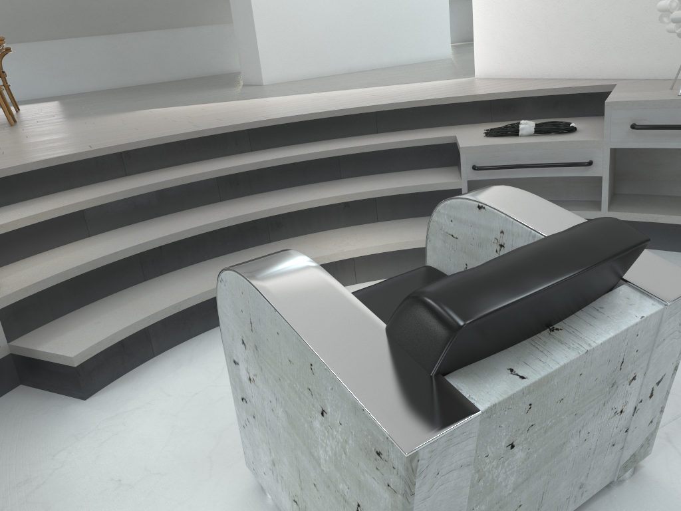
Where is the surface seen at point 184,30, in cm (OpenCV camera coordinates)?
(-289, -384, 1094)

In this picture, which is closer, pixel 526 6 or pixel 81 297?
pixel 81 297

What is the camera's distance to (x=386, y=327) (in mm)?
1055

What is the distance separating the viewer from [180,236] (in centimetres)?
269

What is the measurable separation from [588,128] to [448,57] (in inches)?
199

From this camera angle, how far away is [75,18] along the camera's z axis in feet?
31.9

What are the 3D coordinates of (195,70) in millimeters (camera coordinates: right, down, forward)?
(-2748, -3182, 11198)

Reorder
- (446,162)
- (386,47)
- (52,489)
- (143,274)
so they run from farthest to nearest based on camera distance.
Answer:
1. (386,47)
2. (446,162)
3. (143,274)
4. (52,489)

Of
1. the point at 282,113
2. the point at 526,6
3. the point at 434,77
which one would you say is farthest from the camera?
the point at 434,77

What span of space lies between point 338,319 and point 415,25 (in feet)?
22.9

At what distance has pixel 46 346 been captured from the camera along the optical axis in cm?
210

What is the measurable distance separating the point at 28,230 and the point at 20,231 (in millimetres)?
33

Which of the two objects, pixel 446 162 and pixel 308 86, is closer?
pixel 446 162

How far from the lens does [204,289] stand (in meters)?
2.45

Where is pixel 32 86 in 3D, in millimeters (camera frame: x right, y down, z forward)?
(-5225, -2558, 9992)

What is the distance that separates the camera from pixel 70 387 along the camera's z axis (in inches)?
81.6

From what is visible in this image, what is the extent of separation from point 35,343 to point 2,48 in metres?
5.34

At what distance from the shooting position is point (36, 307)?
2.25 m

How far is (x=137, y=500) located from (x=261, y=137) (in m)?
2.31

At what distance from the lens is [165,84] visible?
992 cm

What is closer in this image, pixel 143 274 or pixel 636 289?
pixel 636 289

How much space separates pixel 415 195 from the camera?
3.03 meters

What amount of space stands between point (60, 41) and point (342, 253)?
9394 mm
